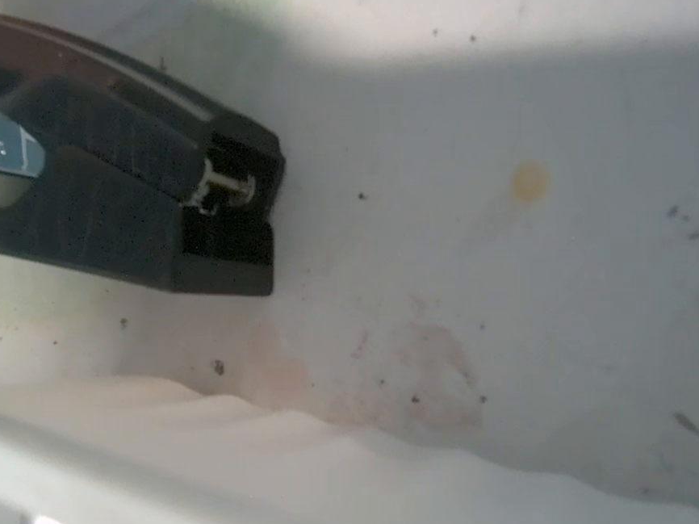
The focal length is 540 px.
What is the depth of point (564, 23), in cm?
8.7
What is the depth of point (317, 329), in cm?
11.2
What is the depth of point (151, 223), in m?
0.096
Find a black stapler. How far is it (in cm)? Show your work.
Position in the image: (156, 174)
Edges: (56, 264), (104, 47)
Size in pixels = sqrt((104 - 56)^2 + (264 - 47)^2) = 222 px
Real size: about 3.9 cm
Distance = focal length * real size / size in pixels = 540 * 3.9 / 222 = 9.5 cm
